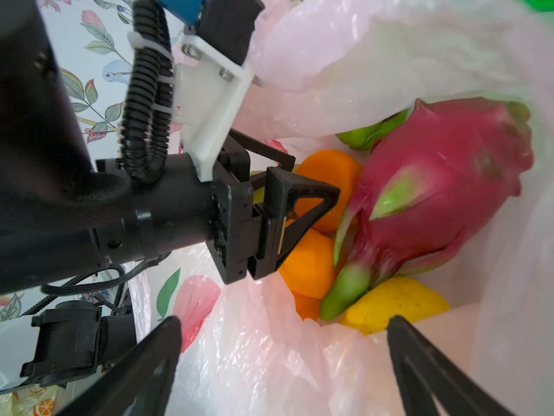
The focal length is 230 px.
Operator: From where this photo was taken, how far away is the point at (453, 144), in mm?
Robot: 120 mm
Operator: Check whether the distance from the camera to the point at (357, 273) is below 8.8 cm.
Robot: no
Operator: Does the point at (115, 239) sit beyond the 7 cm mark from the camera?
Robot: yes
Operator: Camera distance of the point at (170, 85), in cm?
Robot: 10.5 cm
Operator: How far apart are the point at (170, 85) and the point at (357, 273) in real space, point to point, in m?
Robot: 0.161 m
